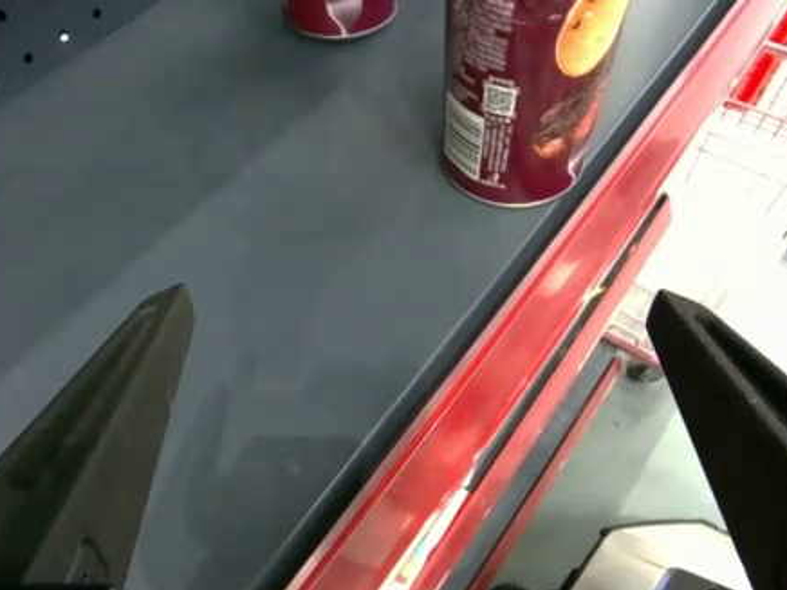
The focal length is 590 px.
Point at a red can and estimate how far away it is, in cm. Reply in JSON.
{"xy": [531, 47], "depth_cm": 20.0}
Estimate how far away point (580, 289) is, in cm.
26.4
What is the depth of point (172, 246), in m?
0.260
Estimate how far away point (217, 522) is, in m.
0.194
